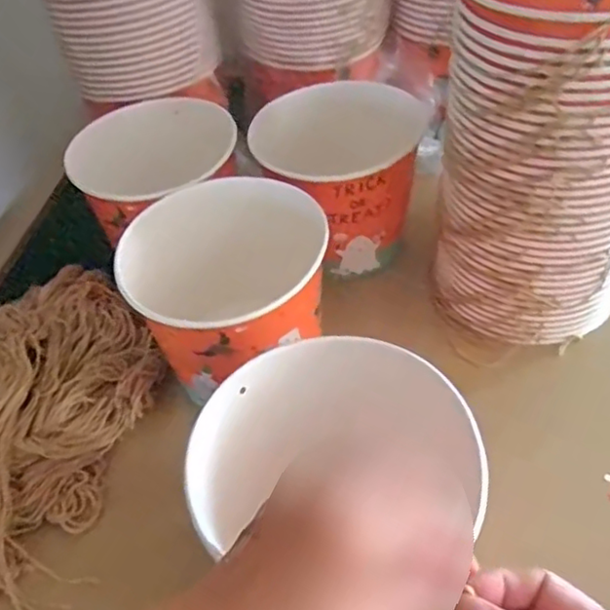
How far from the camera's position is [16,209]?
750 millimetres

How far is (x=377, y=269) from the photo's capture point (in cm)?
62.8

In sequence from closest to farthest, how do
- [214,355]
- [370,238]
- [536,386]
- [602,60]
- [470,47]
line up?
[602,60]
[470,47]
[214,355]
[536,386]
[370,238]

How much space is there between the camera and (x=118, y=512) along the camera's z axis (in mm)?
468

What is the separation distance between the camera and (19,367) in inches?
20.13

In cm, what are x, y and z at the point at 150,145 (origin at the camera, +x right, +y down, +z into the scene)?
(-16.3, -16.8, 66.6)

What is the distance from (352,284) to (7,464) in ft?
1.074

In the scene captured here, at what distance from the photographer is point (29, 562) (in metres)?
0.443

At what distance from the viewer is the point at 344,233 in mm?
571

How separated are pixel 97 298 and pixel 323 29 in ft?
1.176

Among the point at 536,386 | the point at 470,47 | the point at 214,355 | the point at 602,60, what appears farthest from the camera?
the point at 536,386

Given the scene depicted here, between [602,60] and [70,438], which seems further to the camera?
[70,438]

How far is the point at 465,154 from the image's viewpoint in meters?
0.472

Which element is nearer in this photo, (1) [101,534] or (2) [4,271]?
(1) [101,534]

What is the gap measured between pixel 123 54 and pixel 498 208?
15.79 inches

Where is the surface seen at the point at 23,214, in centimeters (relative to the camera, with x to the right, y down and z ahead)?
(-32.6, -10.5, 73.4)

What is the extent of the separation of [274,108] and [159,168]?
18.0cm

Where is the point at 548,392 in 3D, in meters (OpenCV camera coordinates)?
(0.196, 0.070, 0.511)

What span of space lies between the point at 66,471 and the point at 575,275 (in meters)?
0.413

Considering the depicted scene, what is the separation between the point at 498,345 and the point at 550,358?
0.140 feet

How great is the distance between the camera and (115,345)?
20.83 inches

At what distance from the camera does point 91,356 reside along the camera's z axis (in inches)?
20.96
